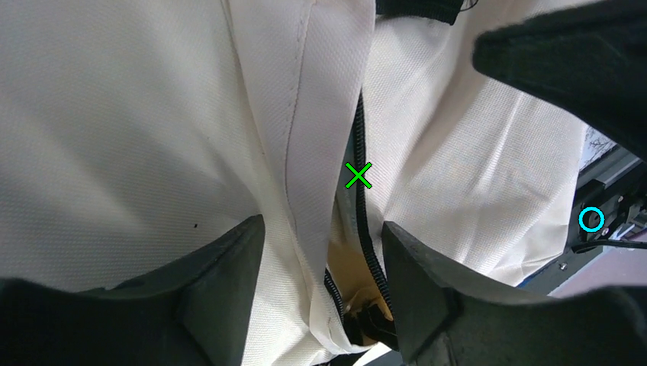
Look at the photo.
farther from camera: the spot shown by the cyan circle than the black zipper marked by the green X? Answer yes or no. yes
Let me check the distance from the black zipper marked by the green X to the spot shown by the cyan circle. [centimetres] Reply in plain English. roughly 33.4 cm
